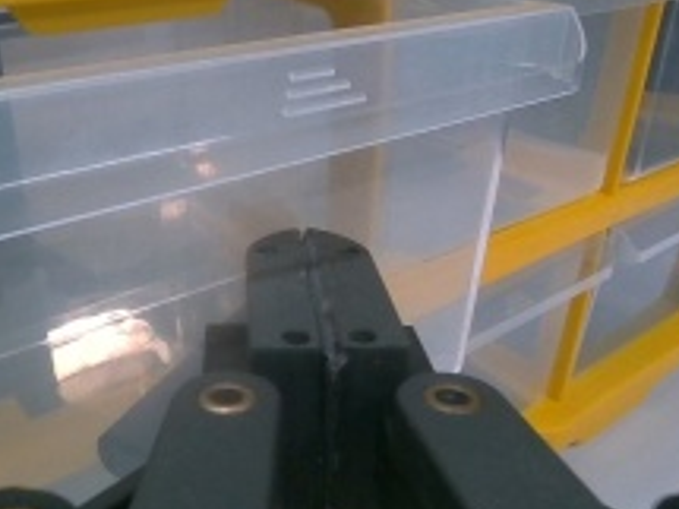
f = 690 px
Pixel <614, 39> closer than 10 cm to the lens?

nope

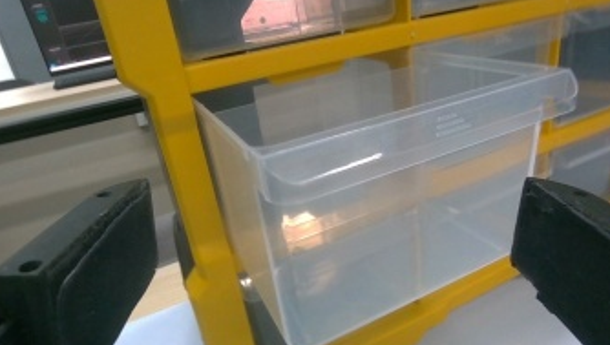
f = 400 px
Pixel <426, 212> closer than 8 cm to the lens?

nope

